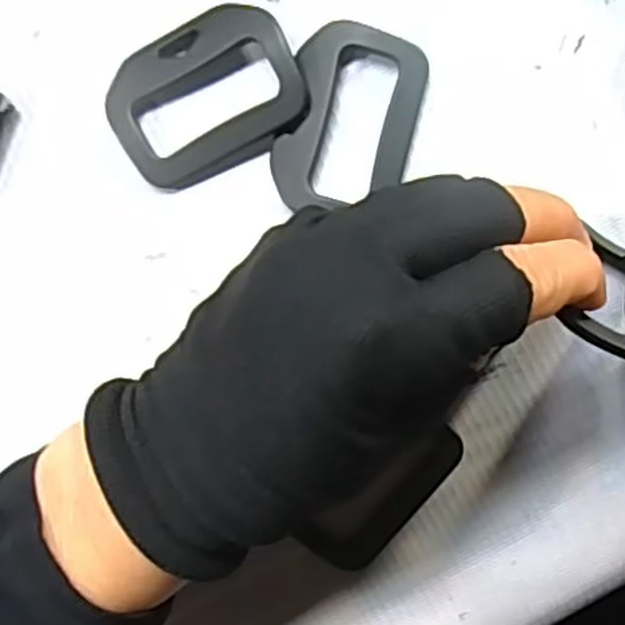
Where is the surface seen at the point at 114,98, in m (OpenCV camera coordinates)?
(-0.059, -0.066, 0.282)

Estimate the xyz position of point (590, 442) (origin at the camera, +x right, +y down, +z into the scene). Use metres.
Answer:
(0.092, 0.043, 0.256)

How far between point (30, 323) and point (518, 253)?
0.17 meters

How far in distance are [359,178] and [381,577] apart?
0.13 meters

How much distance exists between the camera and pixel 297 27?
274mm

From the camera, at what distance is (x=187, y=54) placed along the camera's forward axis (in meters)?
0.28

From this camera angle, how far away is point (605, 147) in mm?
254

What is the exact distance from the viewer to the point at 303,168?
0.882 feet

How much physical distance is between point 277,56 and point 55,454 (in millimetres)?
134

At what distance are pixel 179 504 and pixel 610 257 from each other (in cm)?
14.8

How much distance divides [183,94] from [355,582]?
0.17 m

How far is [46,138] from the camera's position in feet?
0.95

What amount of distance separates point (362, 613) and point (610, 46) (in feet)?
0.66

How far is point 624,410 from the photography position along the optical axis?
0.25 metres

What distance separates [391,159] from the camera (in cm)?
26.6

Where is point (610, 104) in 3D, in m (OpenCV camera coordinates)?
(0.096, -0.066, 0.254)

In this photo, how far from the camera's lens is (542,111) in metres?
0.26

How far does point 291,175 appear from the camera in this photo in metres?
0.27
